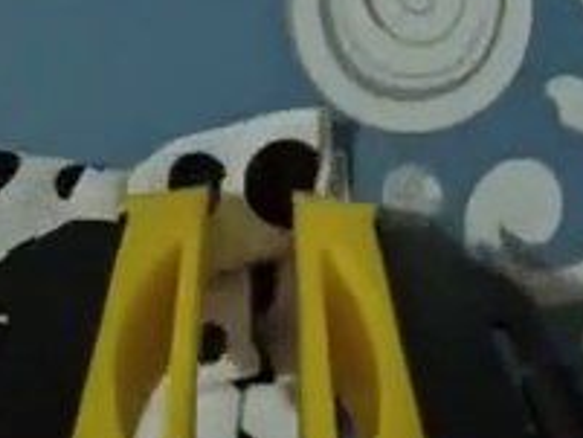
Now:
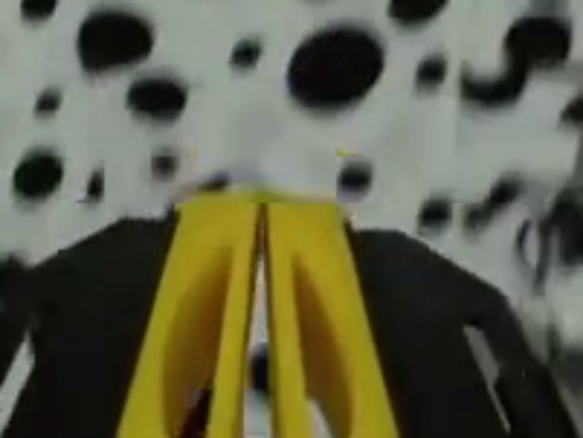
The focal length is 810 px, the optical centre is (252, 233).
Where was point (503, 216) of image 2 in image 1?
out of view
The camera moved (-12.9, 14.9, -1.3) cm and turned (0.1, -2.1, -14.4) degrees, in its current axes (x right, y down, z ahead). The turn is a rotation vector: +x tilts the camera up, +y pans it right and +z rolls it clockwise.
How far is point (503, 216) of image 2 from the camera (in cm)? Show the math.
Match in image 1: out of view, so can't triangulate
Estimated depth ≈ 21.0 cm
